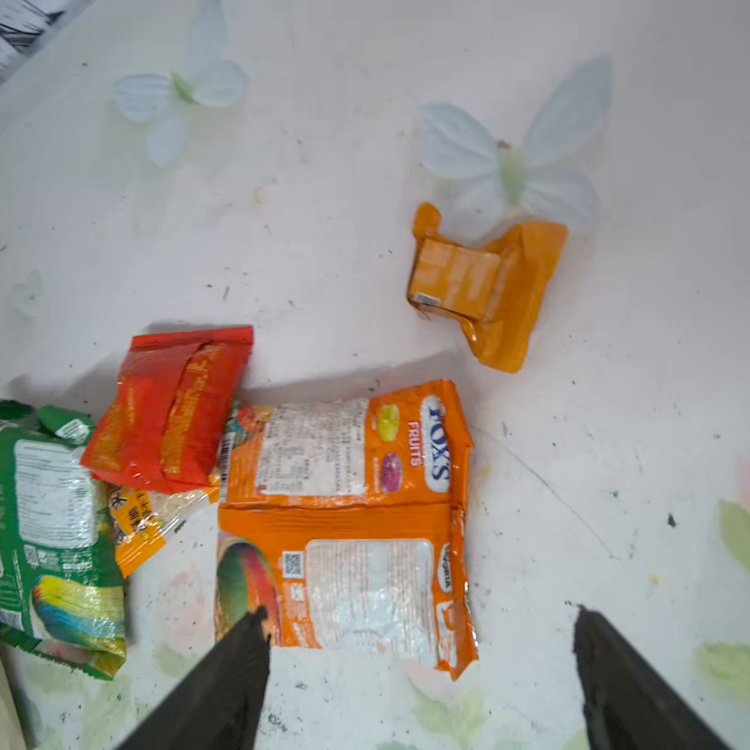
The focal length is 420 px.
Would shifting the orange pack at pixel column 342, row 529 to the right, in the camera's view, reduce its clearance from the large green packet at pixel column 54, row 582? Format: JSON Answer: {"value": "no"}
If you cut the picture in two and binned the half without the large green packet at pixel column 54, row 582, which half, left or right, did you bin? Format: JSON Answer: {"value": "right"}
